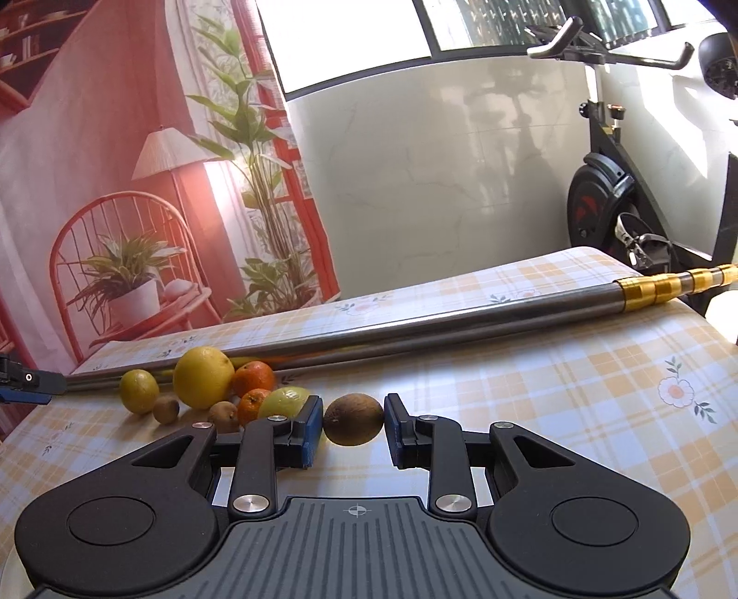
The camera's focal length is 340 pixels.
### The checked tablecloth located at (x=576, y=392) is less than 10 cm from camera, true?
no

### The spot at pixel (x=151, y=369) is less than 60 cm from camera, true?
yes

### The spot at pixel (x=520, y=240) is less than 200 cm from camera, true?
yes

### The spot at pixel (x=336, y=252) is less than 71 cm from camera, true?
no

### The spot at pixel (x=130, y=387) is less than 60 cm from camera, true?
yes

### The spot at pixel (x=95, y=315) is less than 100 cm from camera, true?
yes

